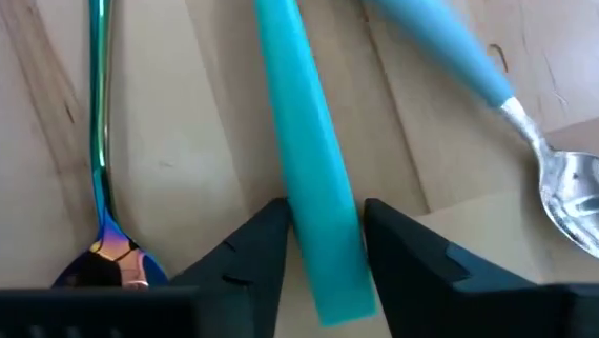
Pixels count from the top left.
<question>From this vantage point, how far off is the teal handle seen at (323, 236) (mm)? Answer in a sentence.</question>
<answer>The z-distance from the camera to the teal handle seen at (323, 236) is 92 millimeters.</answer>
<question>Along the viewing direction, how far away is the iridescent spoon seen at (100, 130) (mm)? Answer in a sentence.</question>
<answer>The z-distance from the camera to the iridescent spoon seen at (100, 130) is 96 millimeters.</answer>
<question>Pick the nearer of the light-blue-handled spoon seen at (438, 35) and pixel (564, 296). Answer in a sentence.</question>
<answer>Of the two, the light-blue-handled spoon seen at (438, 35) and pixel (564, 296), the one nearest the camera is pixel (564, 296).</answer>
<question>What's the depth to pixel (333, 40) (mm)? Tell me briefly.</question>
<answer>The distance between the lens and pixel (333, 40) is 100 millimeters.</answer>
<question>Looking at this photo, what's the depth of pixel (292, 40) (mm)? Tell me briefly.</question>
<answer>The depth of pixel (292, 40) is 89 millimeters.</answer>
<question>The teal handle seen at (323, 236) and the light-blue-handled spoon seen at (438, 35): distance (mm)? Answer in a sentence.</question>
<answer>The real-world distance between the teal handle seen at (323, 236) and the light-blue-handled spoon seen at (438, 35) is approximately 66 millimeters.</answer>
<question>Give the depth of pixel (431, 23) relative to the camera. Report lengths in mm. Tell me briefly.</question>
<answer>The camera is separated from pixel (431, 23) by 97 millimeters.</answer>
